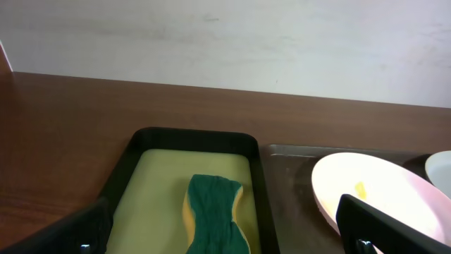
* **L/R of the plate at x=357, y=175 w.r.t. gripper:** right
* **the sponge depth (from camera):** 224 mm
* **hand-cam up/down offset from the gripper axis to the sponge:** down 124 mm
* **depth of the plate at x=357, y=175:** 366 mm
* **gripper lateral delta to the sponge:** left 9 mm
